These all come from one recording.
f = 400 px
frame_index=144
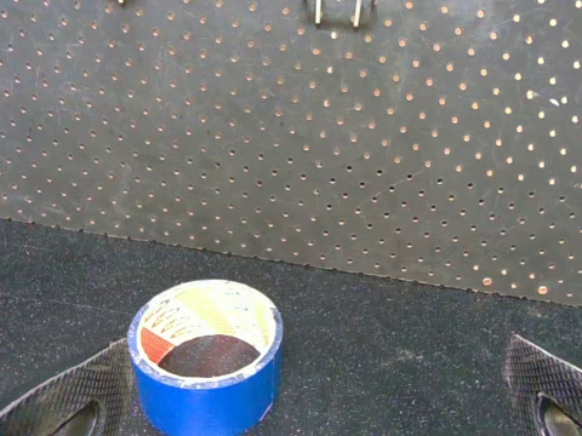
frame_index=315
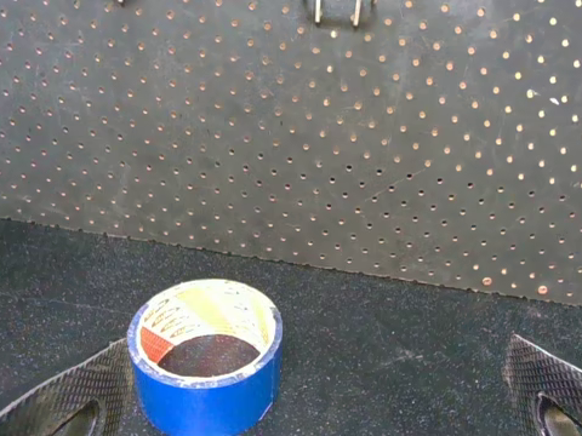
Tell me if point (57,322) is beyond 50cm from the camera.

no

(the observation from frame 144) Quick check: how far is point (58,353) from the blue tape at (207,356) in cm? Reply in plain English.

The distance from point (58,353) to the blue tape at (207,356) is 10.2cm.

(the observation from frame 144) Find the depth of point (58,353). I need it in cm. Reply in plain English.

Point (58,353) is at a depth of 28.6cm.

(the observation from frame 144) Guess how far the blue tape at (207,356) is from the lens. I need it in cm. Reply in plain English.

From the look of it, the blue tape at (207,356) is 28.7cm from the camera.

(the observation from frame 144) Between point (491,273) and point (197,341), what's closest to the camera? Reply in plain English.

When point (491,273) and point (197,341) are compared by distance to the camera, the closer is point (197,341).

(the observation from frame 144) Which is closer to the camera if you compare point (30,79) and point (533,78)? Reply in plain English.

Comparing point (30,79) and point (533,78), the smaller distance from the camera belongs to point (533,78).

